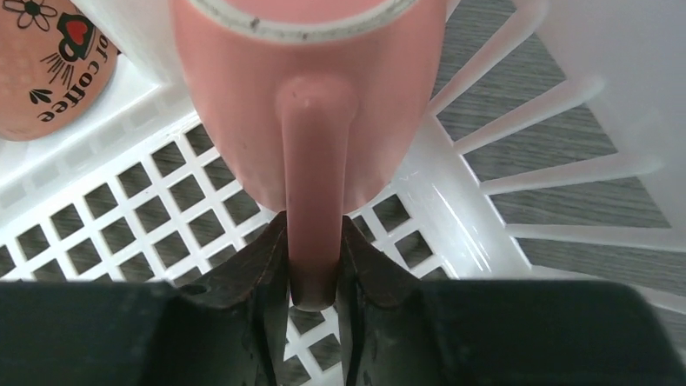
In image terms, to be aligned with the gripper, the dish rack at 602,16 must travel to the left.
The dish rack at 602,16 sits, compared with the pink mug at 308,43, to the right in the photo.
